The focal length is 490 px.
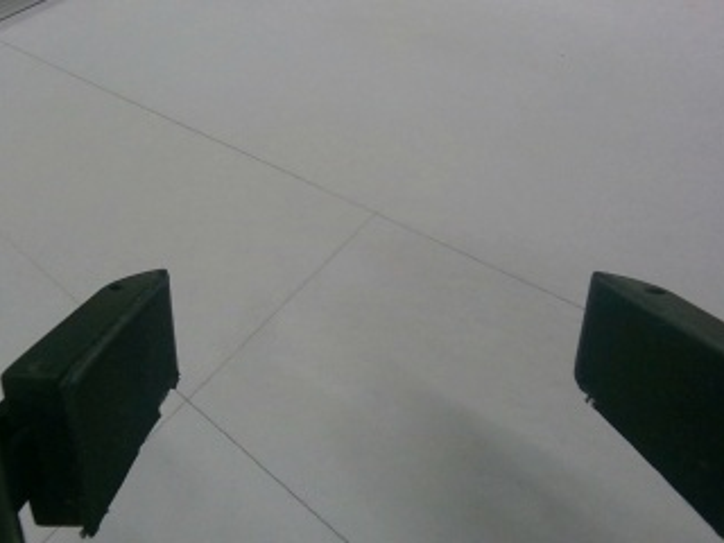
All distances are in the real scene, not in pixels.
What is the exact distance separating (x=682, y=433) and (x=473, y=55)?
224 millimetres

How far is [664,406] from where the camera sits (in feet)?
0.254

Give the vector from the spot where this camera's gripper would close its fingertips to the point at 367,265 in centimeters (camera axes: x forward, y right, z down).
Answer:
(5.6, 0.0, -0.8)

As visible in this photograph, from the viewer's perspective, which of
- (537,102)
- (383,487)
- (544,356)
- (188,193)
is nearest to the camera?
(383,487)

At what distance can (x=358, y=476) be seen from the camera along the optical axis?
0.124m

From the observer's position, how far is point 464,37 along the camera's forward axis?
267 millimetres

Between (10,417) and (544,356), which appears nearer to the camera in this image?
(10,417)

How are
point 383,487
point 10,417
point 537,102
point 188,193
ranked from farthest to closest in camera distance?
point 537,102, point 188,193, point 383,487, point 10,417

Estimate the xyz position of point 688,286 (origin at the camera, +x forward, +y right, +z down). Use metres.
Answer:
(0.156, 0.100, 0.005)

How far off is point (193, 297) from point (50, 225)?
0.081m

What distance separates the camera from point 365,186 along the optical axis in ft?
0.639

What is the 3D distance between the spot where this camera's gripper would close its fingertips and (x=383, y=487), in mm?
48

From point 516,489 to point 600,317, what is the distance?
0.054 meters

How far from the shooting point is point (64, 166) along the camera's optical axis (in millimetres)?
220

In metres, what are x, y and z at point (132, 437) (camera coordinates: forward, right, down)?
(0.075, -0.036, 0.026)

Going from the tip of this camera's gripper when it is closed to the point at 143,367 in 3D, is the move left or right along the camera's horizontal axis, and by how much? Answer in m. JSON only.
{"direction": "left", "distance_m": 0.037}

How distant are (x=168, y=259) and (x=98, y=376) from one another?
11.9 centimetres

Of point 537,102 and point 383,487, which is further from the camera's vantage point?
point 537,102

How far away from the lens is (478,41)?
0.262 metres

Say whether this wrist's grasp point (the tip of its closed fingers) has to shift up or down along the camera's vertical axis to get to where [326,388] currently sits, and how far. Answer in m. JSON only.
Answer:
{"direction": "down", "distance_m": 0.027}

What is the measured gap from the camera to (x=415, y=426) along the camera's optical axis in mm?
132

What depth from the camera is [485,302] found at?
0.156 m

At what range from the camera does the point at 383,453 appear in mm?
128

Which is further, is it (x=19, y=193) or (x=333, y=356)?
(x=19, y=193)

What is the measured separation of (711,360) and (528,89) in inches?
7.51

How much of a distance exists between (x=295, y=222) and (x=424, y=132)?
73 mm

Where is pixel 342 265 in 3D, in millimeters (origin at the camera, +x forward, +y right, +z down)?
(169, -7, -2)
